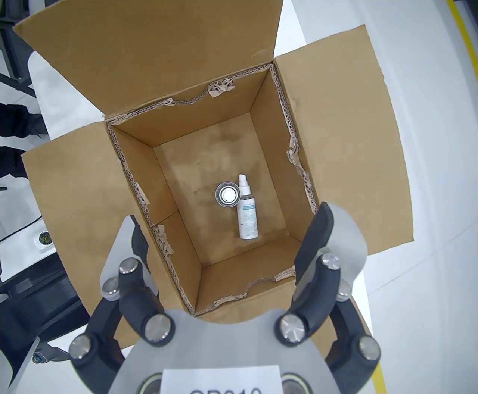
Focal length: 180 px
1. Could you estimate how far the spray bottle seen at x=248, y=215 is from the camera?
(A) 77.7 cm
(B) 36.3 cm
B
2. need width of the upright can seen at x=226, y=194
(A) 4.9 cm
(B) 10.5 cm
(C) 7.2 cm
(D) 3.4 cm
A
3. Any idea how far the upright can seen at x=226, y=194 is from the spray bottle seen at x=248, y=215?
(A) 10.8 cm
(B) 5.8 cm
B
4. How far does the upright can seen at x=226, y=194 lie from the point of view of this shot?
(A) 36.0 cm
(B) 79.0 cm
A
